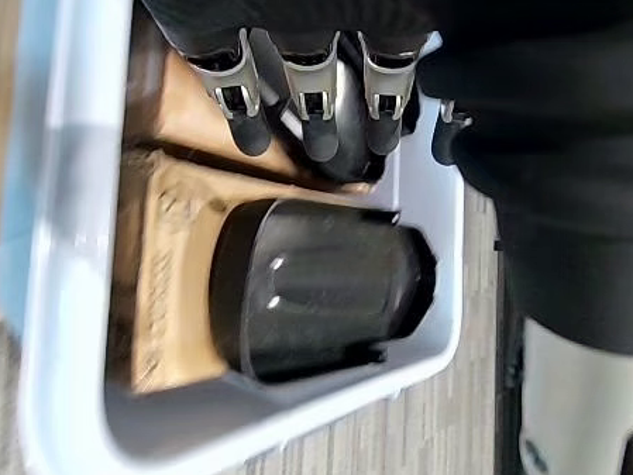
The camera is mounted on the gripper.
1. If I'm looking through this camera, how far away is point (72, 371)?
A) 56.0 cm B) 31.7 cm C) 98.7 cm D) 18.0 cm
D
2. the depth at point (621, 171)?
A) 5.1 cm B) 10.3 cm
A
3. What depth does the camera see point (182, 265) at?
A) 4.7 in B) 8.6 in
B
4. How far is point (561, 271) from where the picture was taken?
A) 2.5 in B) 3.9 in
A
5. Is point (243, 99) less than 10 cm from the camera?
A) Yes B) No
B
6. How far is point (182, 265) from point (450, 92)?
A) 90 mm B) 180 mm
B
